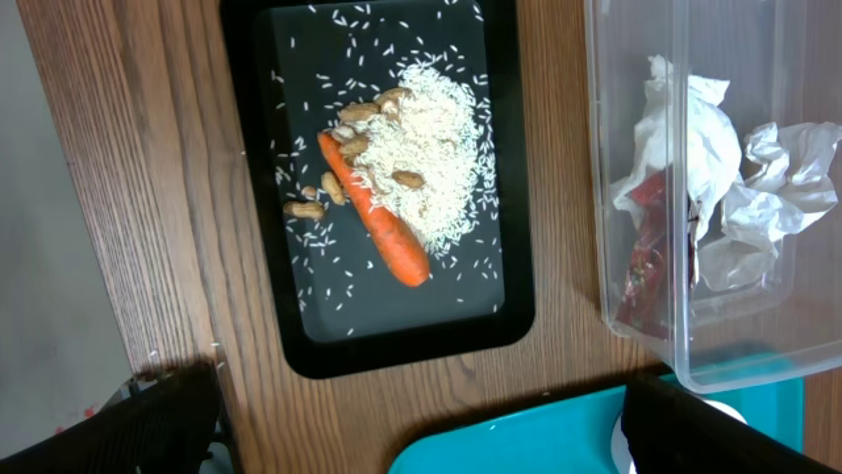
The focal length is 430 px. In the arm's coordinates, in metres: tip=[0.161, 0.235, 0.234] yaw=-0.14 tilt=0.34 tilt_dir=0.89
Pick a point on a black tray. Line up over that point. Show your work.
Black tray: pixel (445, 317)
Going straight down, the gripper lands at: (365, 231)
Gap right in the image ~ 0.065 m
Gap up in the image ~ -0.073 m
Image right, in the arm's axes = (cos(yaw), sin(yaw)) = (cos(-0.14), sin(-0.14)) = (0.990, -0.140)
Image up, in the arm's axes = (-sin(yaw), cos(yaw)) = (0.140, 0.990)
Move = gap right * image right + gap up * image up = 0.065 * (0.990, -0.140) + (-0.073) * (0.140, 0.990) = (0.054, -0.081) m
Target = tip + move = (0.161, 0.235) + (0.054, -0.081) = (0.215, 0.154) m
Distance to move = sqrt(0.054**2 + (-0.081)**2) = 0.097 m
Already lined up (within 0.02 m)? 0.097 >= 0.02, so no
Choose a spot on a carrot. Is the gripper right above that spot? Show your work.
Carrot: pixel (401, 252)
Going straight down, the gripper lands at: (365, 231)
Gap right in the image ~ 0.026 m
Gap up in the image ~ -0.012 m
Image right, in the arm's axes = (cos(yaw), sin(yaw)) = (cos(-0.14), sin(-0.14)) = (0.990, -0.140)
Image up, in the arm's axes = (-sin(yaw), cos(yaw)) = (0.140, 0.990)
Move = gap right * image right + gap up * image up = 0.026 * (0.990, -0.140) + (-0.012) * (0.140, 0.990) = (0.024, -0.016) m
Target = tip + move = (0.161, 0.235) + (0.024, -0.016) = (0.185, 0.219) m
Distance to move = sqrt(0.024**2 + (-0.016)**2) = 0.029 m
Lined up (within 0.02 m)? 0.029 >= 0.02, so no
